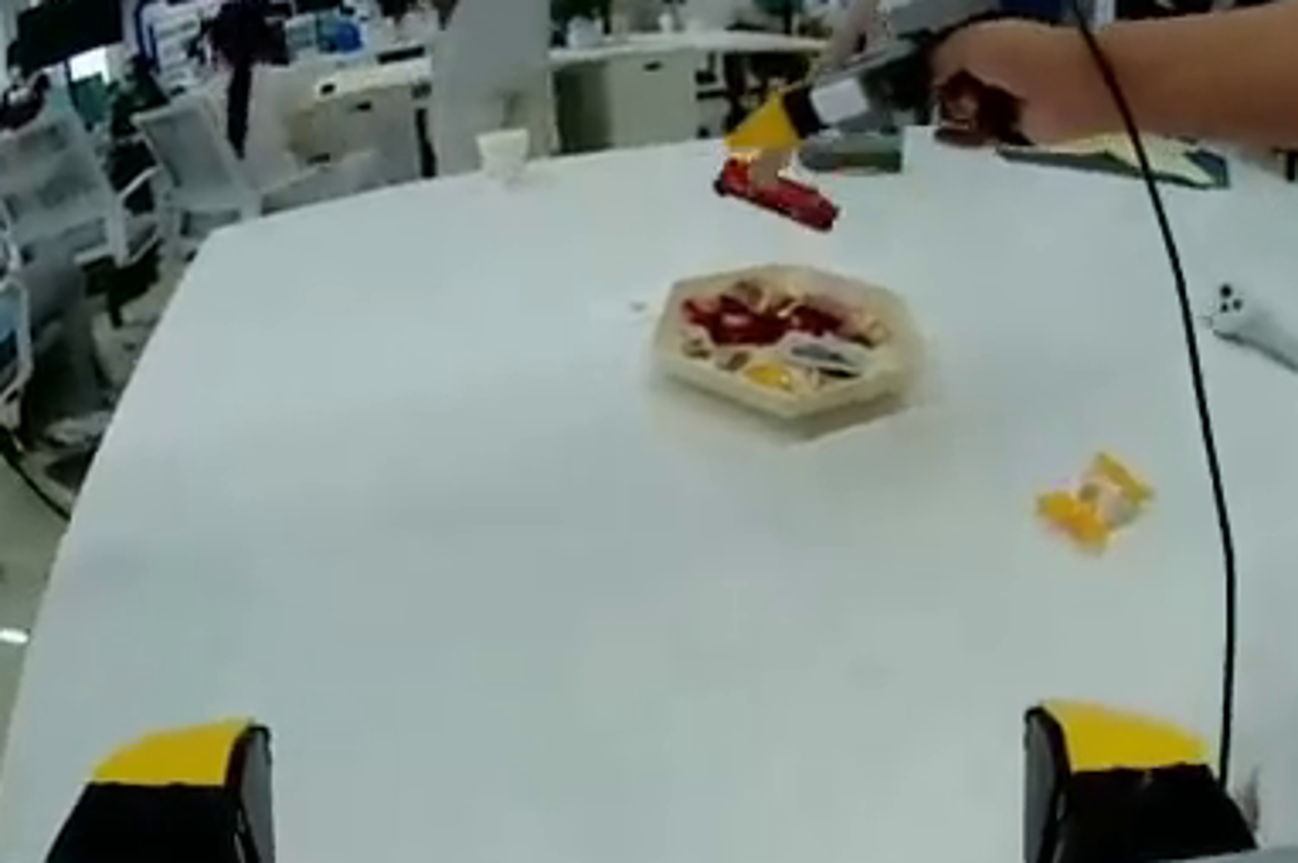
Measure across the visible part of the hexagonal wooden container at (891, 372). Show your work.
Physical span ≈ 20.4 cm
Opposite edges: (654, 343), (915, 343)
Span in pixels = 915 - 654 = 261 px
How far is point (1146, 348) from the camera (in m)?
0.54
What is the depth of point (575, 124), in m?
3.07
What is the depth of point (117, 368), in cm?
186.1
